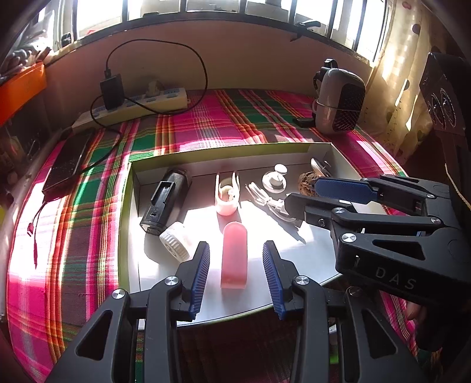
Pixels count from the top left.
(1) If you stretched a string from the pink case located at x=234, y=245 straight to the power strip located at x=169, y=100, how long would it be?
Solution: Around 30.2 centimeters.
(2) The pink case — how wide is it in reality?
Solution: Around 1.7 centimeters.
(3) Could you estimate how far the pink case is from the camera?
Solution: Around 12.4 centimeters.
